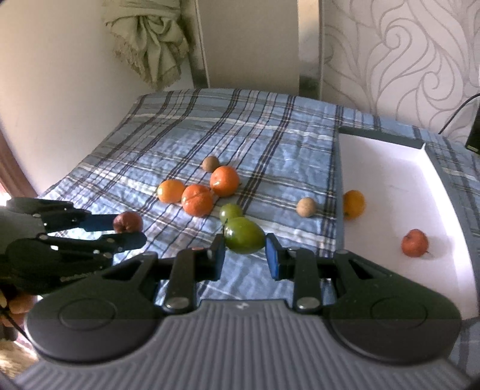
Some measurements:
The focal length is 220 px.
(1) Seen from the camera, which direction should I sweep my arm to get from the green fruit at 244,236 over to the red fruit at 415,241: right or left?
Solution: Right.
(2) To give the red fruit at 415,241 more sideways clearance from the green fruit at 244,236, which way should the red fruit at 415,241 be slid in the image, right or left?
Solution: Right.
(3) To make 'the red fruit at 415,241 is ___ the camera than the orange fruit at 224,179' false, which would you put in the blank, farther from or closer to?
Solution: Farther from.
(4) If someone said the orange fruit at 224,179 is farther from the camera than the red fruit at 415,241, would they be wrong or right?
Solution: Right.
